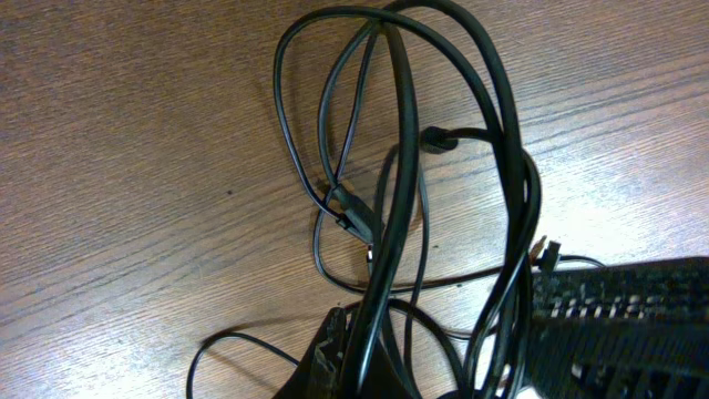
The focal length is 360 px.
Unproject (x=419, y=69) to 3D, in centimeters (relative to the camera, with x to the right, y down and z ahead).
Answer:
(3.5, -7.2, 19.7)

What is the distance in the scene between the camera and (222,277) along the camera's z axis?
21.3cm

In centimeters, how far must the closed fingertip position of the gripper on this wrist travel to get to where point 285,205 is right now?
12.2

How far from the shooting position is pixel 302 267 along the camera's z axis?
8.73 inches

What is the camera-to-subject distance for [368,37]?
0.185m

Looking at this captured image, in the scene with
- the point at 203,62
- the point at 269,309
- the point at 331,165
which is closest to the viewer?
the point at 203,62

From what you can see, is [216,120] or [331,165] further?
[331,165]

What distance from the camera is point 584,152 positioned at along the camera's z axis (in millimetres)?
238

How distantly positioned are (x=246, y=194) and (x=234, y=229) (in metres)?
0.022

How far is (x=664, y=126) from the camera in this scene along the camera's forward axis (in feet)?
0.807

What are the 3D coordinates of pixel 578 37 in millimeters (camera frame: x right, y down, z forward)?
(132, -96, 210)

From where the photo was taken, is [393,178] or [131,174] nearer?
[131,174]

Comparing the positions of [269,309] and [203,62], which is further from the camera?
[269,309]

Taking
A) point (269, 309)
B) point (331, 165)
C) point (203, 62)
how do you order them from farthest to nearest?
point (269, 309) → point (331, 165) → point (203, 62)

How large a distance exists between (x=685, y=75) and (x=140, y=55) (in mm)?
327

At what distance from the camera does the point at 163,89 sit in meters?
0.173

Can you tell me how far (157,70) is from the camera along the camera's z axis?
170mm

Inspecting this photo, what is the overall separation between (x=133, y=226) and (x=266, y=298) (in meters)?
0.085

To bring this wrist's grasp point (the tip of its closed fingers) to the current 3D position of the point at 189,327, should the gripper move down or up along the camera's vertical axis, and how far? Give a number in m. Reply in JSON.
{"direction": "down", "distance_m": 0.044}

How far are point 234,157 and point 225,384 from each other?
154mm

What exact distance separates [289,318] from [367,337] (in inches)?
6.78

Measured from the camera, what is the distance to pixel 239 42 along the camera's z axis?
0.174 m

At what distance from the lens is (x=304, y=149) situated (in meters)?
0.198

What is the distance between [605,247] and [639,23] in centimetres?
15.5

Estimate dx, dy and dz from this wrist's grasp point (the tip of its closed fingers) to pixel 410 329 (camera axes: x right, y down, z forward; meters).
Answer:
(0.040, 0.059, 0.162)

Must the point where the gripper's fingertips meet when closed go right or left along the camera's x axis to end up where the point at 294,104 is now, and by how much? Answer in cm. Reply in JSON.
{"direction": "left", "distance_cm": 3.1}

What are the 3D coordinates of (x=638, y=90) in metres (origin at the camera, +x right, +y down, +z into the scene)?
(0.185, -0.072, 0.232)
